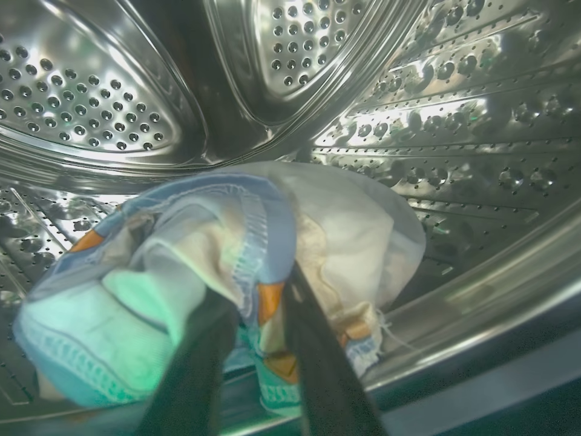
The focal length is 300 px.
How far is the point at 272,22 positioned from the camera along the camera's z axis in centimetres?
26.0

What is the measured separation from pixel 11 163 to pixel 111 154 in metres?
0.084

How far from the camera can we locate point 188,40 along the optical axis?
0.802 feet

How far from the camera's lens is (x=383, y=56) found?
0.928 ft

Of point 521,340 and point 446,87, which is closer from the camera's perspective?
point 521,340

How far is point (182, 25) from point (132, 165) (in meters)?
0.139

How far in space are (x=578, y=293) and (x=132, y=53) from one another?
0.304 metres

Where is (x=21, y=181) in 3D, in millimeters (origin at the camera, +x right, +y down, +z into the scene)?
(-249, -34, 252)

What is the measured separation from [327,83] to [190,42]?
134mm

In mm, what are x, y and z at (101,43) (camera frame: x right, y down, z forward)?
(-149, -138, 224)

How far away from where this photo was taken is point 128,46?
232 millimetres

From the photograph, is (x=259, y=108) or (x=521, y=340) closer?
(x=521, y=340)

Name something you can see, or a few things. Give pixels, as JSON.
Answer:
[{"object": "steel drum", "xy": [62, 90]}]

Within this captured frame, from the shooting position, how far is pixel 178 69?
0.852ft

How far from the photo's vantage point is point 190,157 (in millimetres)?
314

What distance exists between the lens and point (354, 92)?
30.4cm

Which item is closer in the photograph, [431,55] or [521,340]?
[521,340]

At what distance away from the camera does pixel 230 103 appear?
0.998 feet
